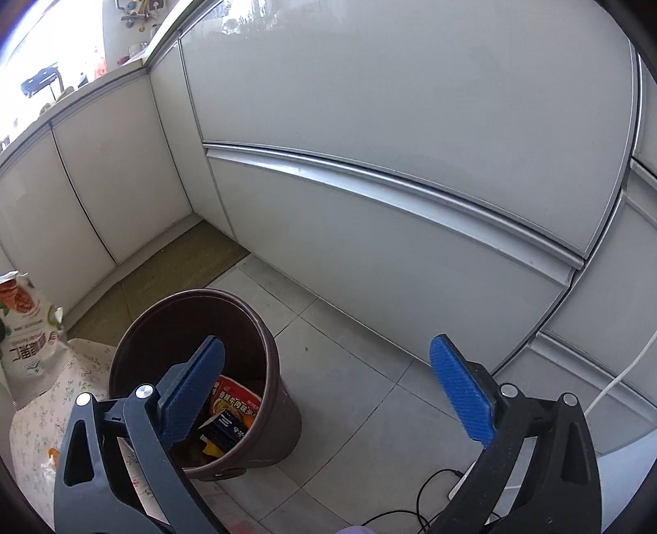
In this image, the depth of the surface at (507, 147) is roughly 15 cm.
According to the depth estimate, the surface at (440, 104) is 17 cm from the camera.
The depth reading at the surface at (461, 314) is 29 cm.
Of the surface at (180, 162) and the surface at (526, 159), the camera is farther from the surface at (180, 162).
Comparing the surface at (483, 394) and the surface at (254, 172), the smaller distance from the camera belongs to the surface at (483, 394).
